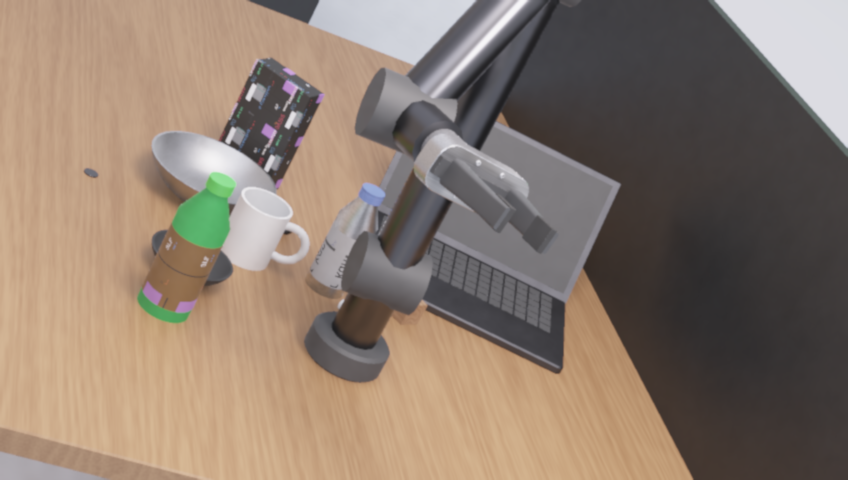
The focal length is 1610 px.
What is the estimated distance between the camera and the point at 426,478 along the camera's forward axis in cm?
172.6

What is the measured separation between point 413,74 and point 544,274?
2.341 ft

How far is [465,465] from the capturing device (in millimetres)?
1787

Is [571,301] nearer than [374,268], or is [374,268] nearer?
[374,268]

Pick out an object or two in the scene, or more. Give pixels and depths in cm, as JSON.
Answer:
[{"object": "bowl", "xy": [201, 160], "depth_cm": 209.9}, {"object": "bottle", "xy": [342, 241], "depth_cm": 194.3}]

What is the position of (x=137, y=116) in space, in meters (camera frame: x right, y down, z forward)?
(-0.387, -0.167, 2.169)

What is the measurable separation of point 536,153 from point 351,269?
56.0 centimetres

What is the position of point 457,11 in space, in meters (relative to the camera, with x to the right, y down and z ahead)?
(0.133, -0.910, 6.399)

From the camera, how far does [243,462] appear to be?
1.594 meters

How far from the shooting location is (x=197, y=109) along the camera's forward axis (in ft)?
7.488

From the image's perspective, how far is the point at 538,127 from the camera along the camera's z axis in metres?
2.739

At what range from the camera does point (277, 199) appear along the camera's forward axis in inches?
77.46

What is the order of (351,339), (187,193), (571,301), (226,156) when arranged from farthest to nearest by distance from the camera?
(571,301) > (226,156) > (187,193) > (351,339)

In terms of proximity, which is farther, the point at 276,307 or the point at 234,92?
the point at 234,92

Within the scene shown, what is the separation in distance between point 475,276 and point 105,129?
534mm

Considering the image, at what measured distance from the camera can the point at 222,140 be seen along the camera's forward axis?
2157mm

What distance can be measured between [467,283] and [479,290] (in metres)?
0.019

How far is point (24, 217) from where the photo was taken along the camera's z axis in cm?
180.3
